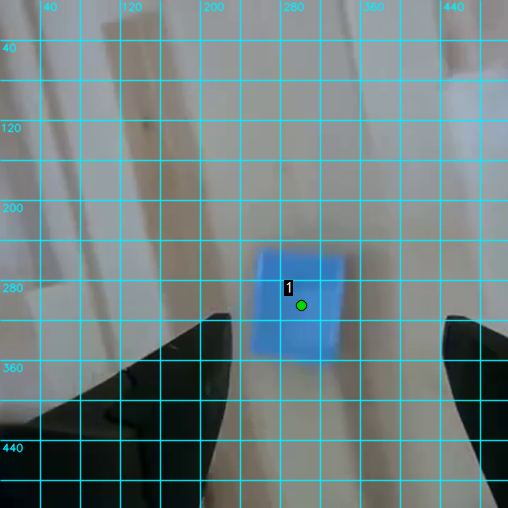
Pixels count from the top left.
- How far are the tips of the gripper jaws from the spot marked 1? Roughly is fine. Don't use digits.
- Twelve centimetres.
